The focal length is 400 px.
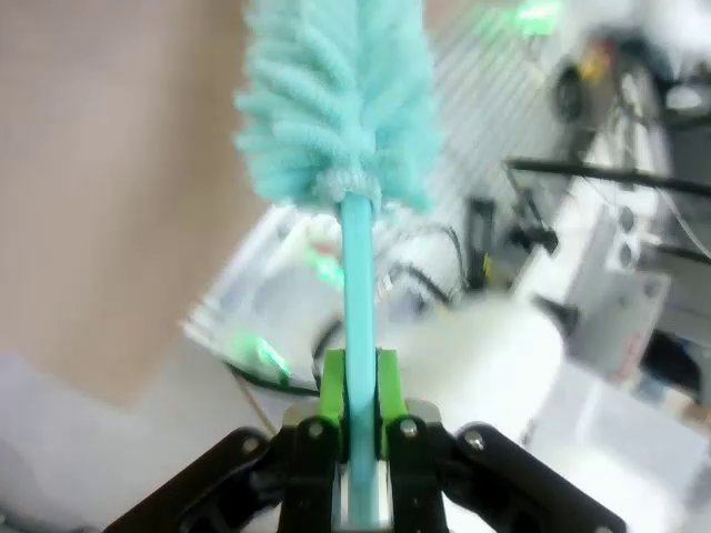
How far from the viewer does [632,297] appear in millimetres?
863

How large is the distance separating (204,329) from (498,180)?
2.076ft

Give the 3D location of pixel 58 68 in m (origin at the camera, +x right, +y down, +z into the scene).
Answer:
(-0.269, -0.191, 0.241)

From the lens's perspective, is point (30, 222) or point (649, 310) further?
point (649, 310)

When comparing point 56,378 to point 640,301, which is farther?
point 640,301

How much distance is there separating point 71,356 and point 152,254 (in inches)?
5.24

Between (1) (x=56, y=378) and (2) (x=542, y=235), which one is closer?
(1) (x=56, y=378)

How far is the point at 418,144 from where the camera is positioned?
136 mm

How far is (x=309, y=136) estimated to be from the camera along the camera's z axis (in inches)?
4.74

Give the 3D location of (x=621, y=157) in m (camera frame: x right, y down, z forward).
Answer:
(0.741, -0.366, 0.951)

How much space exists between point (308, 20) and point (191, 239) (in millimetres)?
293

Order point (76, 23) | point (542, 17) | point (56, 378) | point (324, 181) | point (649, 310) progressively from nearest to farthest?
1. point (324, 181)
2. point (76, 23)
3. point (56, 378)
4. point (542, 17)
5. point (649, 310)

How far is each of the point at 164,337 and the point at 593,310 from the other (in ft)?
3.265

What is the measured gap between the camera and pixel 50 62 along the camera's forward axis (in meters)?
0.234

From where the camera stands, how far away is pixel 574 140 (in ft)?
2.727

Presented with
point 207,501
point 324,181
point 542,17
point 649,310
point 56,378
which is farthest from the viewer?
point 649,310

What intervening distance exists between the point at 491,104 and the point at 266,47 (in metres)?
0.736

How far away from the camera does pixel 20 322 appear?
27.6 centimetres

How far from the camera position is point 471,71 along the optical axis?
2.299 feet

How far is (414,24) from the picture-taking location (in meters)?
0.131

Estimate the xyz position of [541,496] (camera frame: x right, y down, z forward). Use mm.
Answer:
(41, 49, 77)

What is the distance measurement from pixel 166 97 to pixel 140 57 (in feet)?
0.160

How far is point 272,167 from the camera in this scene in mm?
130
